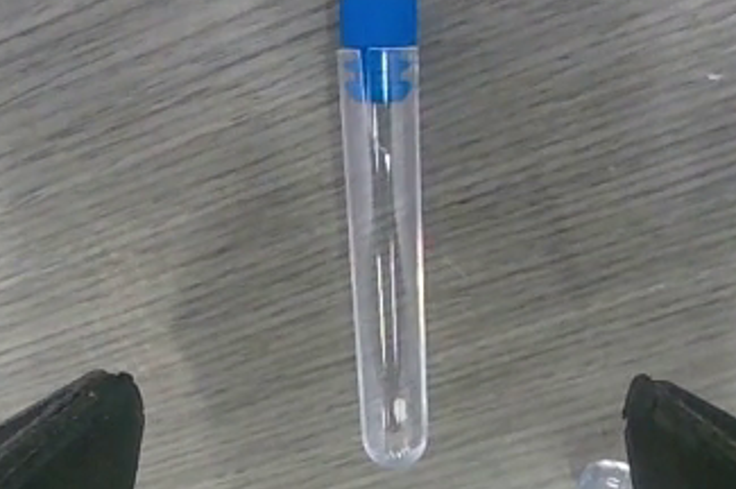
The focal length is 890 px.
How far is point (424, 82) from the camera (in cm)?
15.3
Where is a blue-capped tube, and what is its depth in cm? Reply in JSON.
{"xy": [377, 19], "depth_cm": 14.3}
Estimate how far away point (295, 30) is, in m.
0.152
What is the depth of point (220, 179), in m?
0.160
